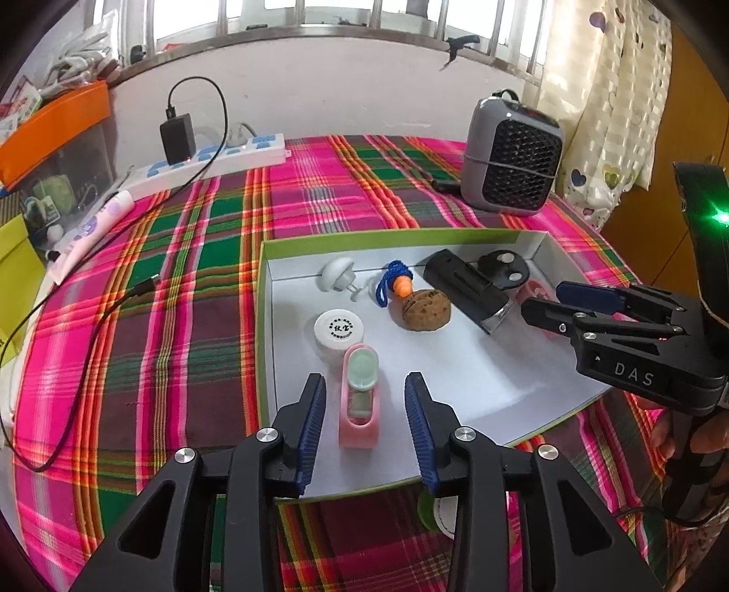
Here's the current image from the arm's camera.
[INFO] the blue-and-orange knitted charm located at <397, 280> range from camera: 6.9 inches
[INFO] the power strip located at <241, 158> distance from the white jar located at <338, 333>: 11.7 inches
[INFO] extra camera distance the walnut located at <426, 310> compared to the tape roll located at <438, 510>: 2.8 inches
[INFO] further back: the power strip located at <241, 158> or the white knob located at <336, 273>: the power strip
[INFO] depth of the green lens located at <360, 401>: 4.8 inches
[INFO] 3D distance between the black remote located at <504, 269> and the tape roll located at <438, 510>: 6.8 inches
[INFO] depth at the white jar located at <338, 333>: 5.8 inches
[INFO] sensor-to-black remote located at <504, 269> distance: 7.7 inches
